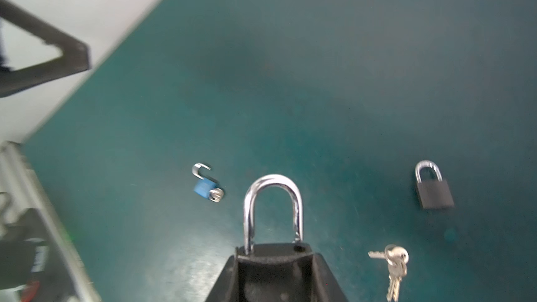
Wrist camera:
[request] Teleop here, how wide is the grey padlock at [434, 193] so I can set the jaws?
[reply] ~3.3 centimetres
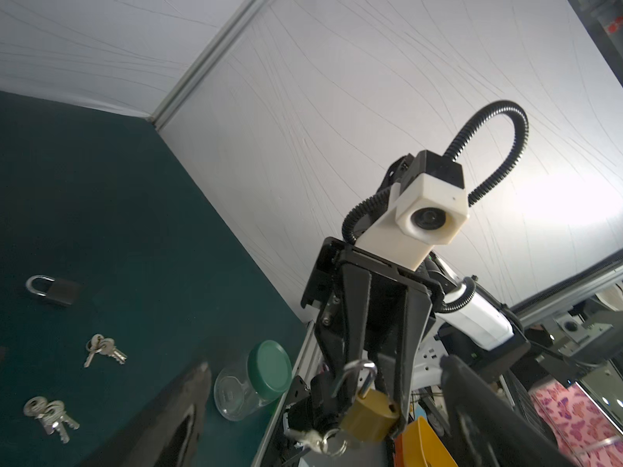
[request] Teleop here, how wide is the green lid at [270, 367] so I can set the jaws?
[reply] ~7.8 centimetres
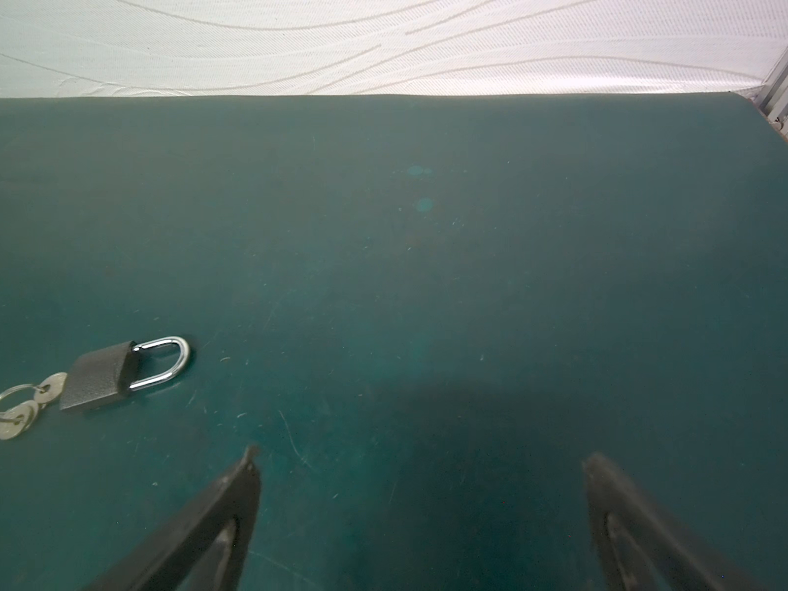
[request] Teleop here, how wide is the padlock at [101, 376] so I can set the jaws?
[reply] ~2.9 centimetres
